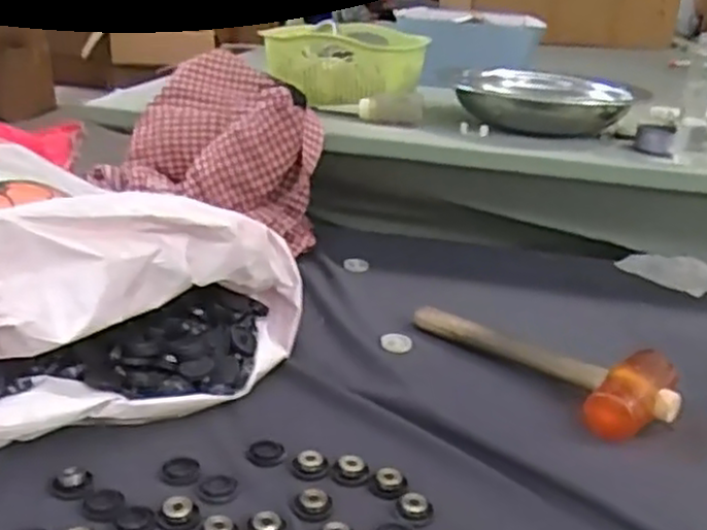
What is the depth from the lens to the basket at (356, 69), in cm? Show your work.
Edges: (266, 68), (426, 55)
Physical span across the view ~ 25.4 cm
Apparent span = sqrt((426 - 266)**2 + (68 - 55)**2) = 161 px
Focal length ~ 760 px
Distance from the camera = focal length * physical span / apparent span = 760 * 25.4 / 161 = 119.9 cm
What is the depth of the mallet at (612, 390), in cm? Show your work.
Edges: (412, 321), (677, 372)
Physical span across the view ~ 29.2 cm
Apparent span = sqrt((677 - 412)**2 + (372 - 321)**2) = 270 px
Distance from the camera = focal length * physical span / apparent span = 760 * 29.2 / 270 = 82.2 cm
